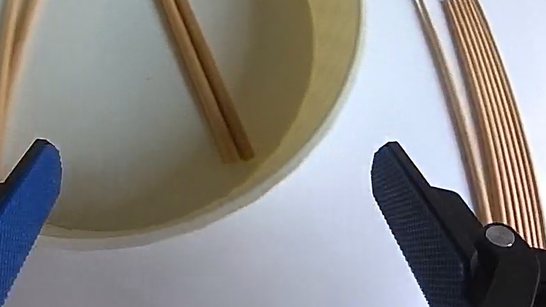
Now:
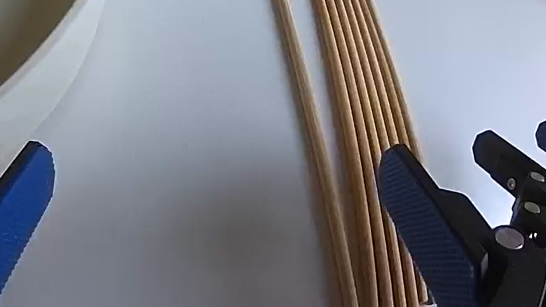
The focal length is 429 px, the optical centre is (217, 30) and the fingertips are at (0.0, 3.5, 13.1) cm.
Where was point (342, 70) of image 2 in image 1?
[478, 88]
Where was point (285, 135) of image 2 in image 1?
[447, 141]
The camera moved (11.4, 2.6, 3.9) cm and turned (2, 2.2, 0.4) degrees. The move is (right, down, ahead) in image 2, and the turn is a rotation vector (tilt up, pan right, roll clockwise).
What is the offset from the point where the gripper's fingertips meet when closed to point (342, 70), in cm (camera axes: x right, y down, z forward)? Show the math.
Same point in image 1: (478, 88)
Lens distortion: too large to triangulate
Depth ≈ 25.3 cm
Right of the camera ≈ 7.7 cm
Down from the camera ≈ 2.5 cm
From the fingertips = (right, down, depth) - fingertips = (7.7, 2.5, 25.3) - (0.0, 3.5, 13.1) = (7.7, -1.0, 12.2) cm
Would closing now pinch that exact spot? no
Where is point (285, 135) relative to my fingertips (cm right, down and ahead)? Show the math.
Same point in image 1: (447, 141)
Lens distortion: too large to triangulate
Depth ≈ 22.8 cm
Right of the camera ≈ 3.7 cm
Down from the camera ≈ 5.8 cm
From the fingertips = (right, down, depth) - fingertips = (3.7, 5.8, 22.8) - (0.0, 3.5, 13.1) = (3.7, 2.3, 9.7) cm
Would closing now pinch that exact spot? no
